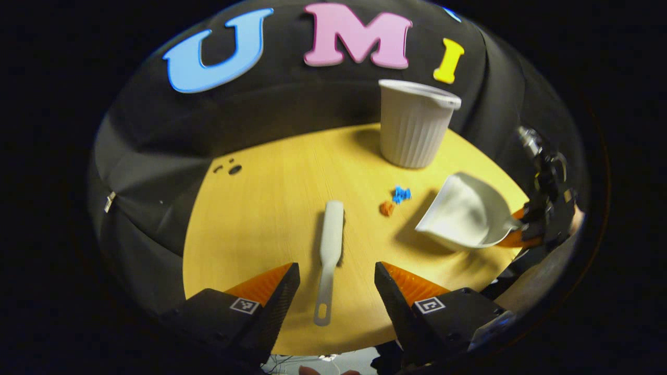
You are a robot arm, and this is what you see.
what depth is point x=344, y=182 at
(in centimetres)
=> 41.6
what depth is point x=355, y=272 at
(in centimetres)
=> 25.1
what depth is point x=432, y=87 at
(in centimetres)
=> 46.4
